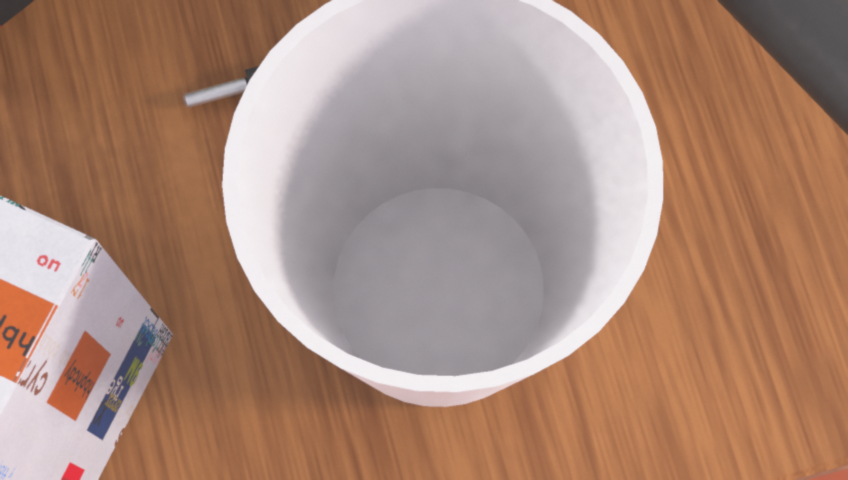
- Depth of the cup near <442, 190> from the viewer?
1: 15 inches 2: 33 inches
- 1
- Quick one: how much further out is point <235, 403> than point <265, 62>?
1: 1 inch 2: 3 inches 3: 2 inches 4: 7 inches
- 2
- I'd like to know the distance between point <339, 372> and the cup near <442, 190>.
1: 2 inches 2: 5 inches 3: 3 inches
- 1
- What is the distance between the camera and point <584, 13>?
1: 16 inches 2: 25 inches 3: 10 inches
- 1
